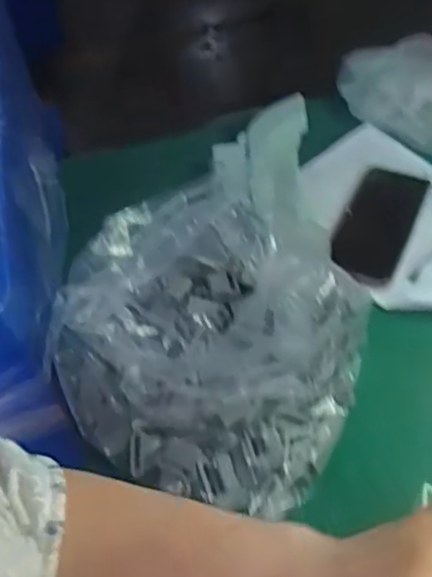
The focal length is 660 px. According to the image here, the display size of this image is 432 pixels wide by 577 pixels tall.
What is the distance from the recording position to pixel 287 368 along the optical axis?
0.568 m

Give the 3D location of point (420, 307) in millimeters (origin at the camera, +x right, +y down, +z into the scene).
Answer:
(202, 18, 644)

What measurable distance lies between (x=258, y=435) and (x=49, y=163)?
16.23 inches

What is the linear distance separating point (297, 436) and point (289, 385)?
43 millimetres

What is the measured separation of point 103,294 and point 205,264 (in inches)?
4.17

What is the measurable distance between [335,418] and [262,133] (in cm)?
32.8

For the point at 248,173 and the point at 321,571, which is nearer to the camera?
the point at 321,571

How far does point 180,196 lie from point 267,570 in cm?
41.6

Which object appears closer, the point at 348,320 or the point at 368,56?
the point at 348,320

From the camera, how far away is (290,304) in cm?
57.8

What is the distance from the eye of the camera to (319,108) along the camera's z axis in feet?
2.742

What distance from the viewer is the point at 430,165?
758 mm

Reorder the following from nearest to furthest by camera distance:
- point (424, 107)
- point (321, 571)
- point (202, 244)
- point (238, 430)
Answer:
point (321, 571) → point (238, 430) → point (202, 244) → point (424, 107)

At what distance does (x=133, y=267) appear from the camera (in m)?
0.615

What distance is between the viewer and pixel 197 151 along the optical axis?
828mm

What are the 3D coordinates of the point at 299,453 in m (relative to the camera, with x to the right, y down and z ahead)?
(0.070, 0.136, 0.554)

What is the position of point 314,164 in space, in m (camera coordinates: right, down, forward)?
(0.120, -0.152, 0.792)

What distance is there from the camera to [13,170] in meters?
0.719

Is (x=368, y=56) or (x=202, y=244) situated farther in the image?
(x=368, y=56)

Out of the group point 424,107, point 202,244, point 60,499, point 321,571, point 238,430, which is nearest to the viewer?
point 321,571

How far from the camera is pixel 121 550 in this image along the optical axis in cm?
35.0

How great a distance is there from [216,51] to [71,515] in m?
2.467

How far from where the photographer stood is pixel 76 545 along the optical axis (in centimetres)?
35.6
